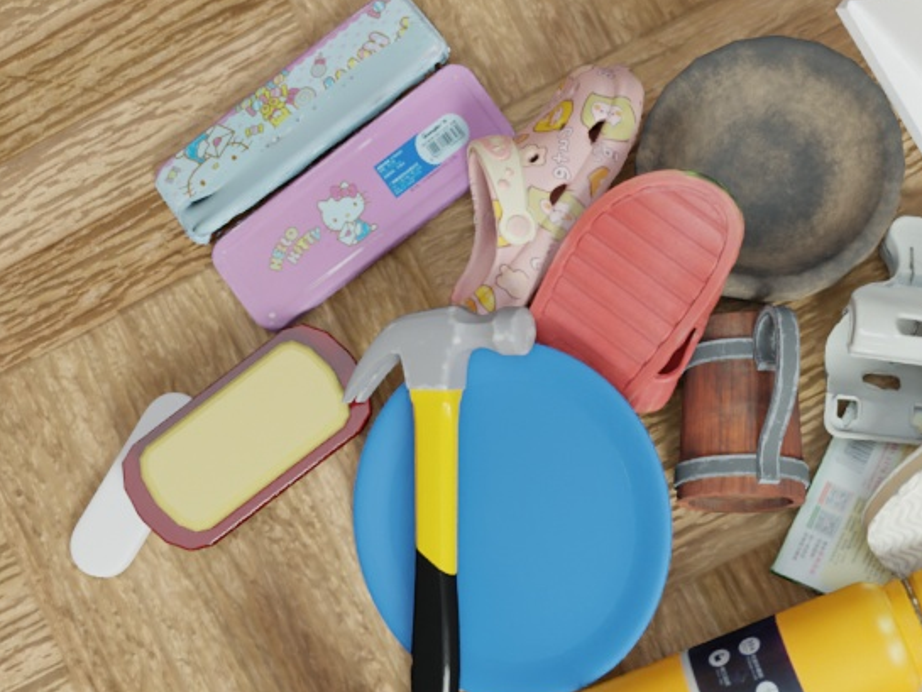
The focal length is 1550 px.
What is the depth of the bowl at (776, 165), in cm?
97.0
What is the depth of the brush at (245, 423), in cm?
100.6
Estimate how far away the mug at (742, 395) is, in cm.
94.3
